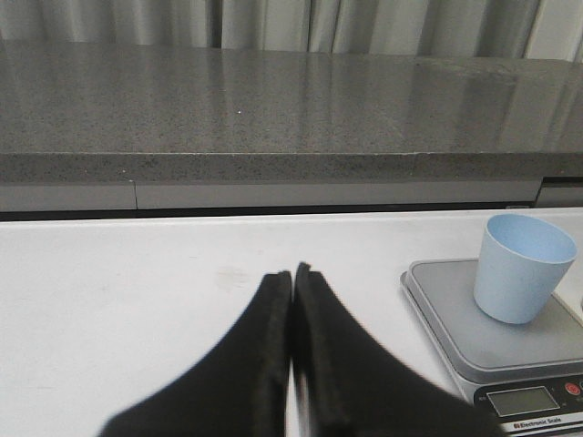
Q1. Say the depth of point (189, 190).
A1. 590mm

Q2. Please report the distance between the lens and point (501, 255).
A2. 377mm

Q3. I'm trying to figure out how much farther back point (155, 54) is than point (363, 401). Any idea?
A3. 920mm

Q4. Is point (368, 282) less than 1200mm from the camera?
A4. yes

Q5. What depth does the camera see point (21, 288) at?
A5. 471mm

